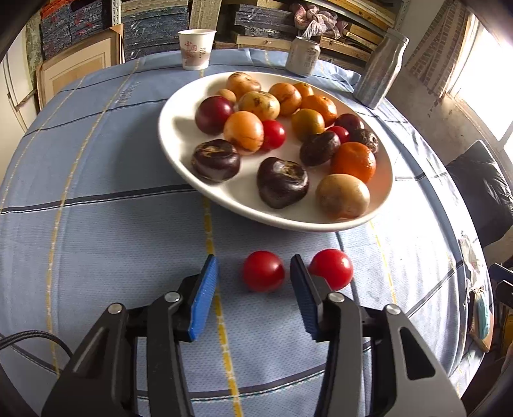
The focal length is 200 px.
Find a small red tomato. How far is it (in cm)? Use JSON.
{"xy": [263, 271], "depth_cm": 11.4}
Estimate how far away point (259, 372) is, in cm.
10.0
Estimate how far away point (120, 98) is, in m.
0.226
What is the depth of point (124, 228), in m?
0.133
